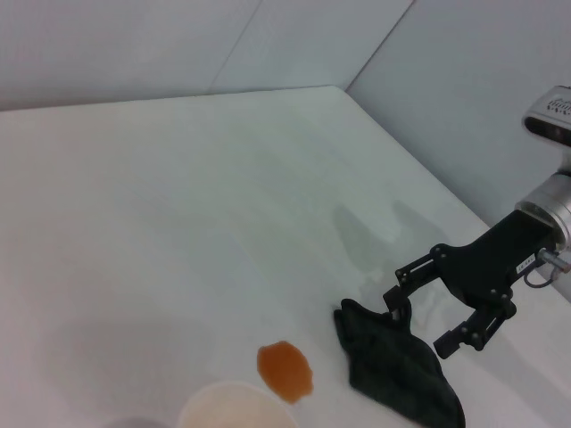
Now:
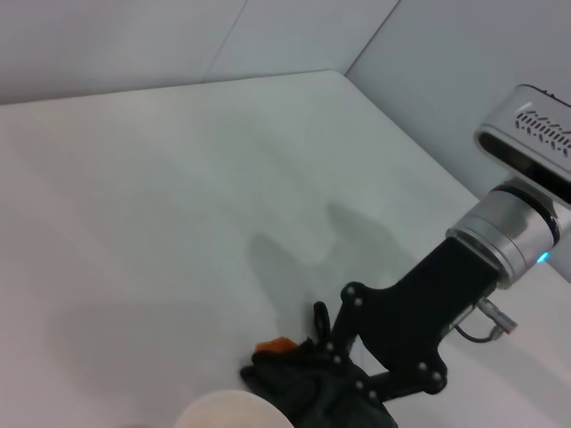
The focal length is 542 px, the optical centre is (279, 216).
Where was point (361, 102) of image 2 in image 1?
[362, 117]
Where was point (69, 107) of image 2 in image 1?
[78, 114]
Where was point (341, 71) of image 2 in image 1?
[342, 87]
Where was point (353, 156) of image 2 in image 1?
[354, 168]
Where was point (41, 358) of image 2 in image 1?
[49, 352]
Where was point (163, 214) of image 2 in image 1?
[169, 218]
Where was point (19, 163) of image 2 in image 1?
[30, 166]
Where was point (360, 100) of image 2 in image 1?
[361, 115]
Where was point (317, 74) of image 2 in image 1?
[319, 89]
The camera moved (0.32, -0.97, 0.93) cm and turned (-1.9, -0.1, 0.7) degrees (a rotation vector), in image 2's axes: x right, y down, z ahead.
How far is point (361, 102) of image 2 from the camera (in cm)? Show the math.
Match in image 1: (362, 117)
Lens distortion: small
Without the rotation = (362, 117) rotated by (1.9, 0.1, -0.7) degrees = (362, 97)
Parallax in y = 97 − 102 = -5 px, too small to triangulate
Estimated depth ≈ 87.3 cm
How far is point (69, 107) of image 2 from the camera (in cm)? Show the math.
Match in image 1: (78, 114)
Lens distortion: small
Without the rotation = (78, 114) rotated by (1.9, 0.1, -0.7) degrees = (76, 98)
Parallax in y = 98 − 107 = -9 px, too small to triangulate
Estimated depth ≈ 46.5 cm
